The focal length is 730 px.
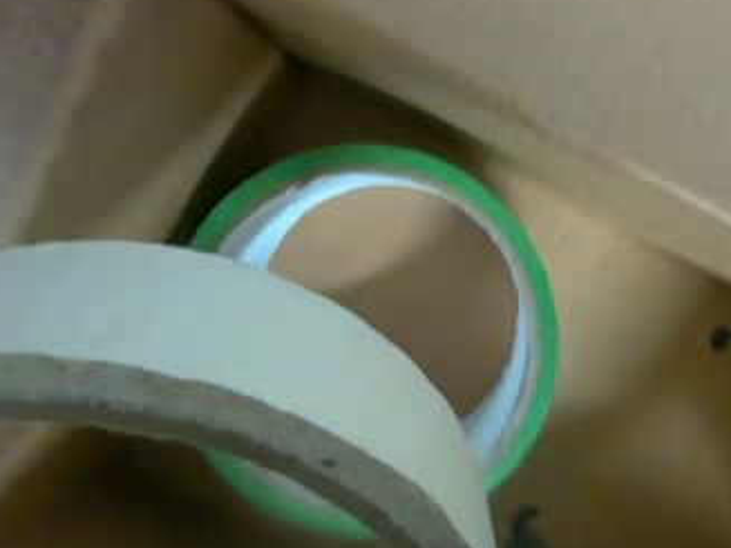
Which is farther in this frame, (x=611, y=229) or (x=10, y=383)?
(x=611, y=229)

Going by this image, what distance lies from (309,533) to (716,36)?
175mm

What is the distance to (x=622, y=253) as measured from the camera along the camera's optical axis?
0.205 meters

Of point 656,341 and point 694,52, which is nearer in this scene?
point 694,52

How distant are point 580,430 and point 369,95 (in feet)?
0.382

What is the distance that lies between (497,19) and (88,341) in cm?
8.5

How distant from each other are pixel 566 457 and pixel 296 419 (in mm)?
163

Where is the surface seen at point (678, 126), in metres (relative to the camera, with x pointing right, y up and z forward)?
(0.052, 0.025, 0.115)

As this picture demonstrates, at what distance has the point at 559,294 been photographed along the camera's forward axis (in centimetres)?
20.9

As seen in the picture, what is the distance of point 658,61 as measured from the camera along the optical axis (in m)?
0.125

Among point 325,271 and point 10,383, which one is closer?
point 10,383

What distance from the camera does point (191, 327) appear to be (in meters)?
0.074

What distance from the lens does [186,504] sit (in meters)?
0.226

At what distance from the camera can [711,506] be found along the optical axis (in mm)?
206

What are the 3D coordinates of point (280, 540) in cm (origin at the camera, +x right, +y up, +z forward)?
(-2.5, -8.1, 22.3)

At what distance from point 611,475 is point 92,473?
152 mm

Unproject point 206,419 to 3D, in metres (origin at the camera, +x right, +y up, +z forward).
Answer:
(-0.014, -0.013, 0.070)

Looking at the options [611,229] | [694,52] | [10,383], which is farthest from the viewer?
[611,229]

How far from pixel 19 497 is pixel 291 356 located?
5.66 inches

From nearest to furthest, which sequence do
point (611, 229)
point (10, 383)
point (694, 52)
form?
1. point (10, 383)
2. point (694, 52)
3. point (611, 229)

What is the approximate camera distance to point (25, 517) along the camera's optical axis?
19.3cm

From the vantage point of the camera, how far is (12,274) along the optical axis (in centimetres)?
8.1

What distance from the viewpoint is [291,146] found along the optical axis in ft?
0.714
